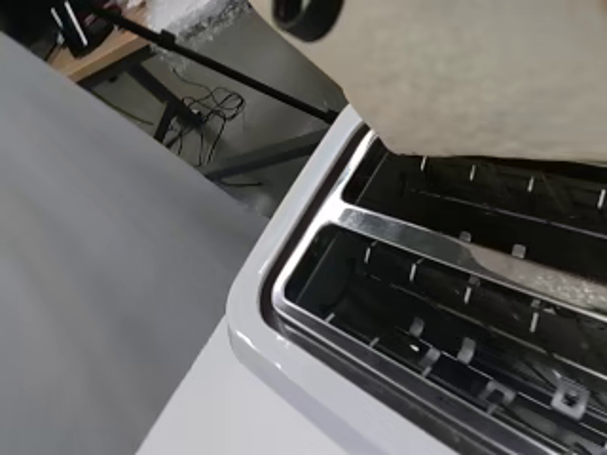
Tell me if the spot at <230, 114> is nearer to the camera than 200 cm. no
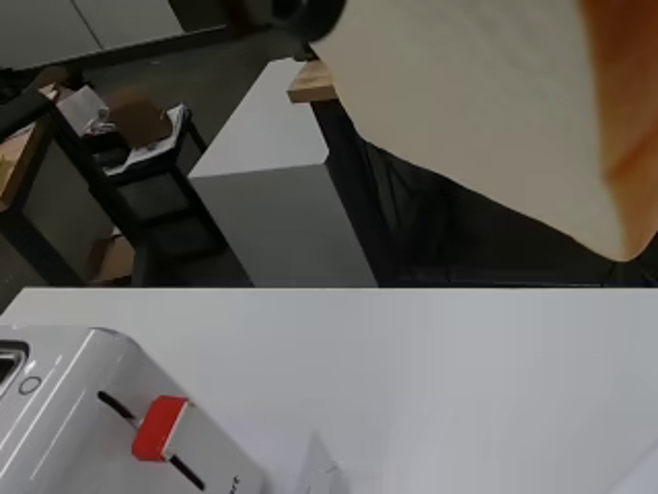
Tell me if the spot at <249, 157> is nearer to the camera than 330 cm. yes
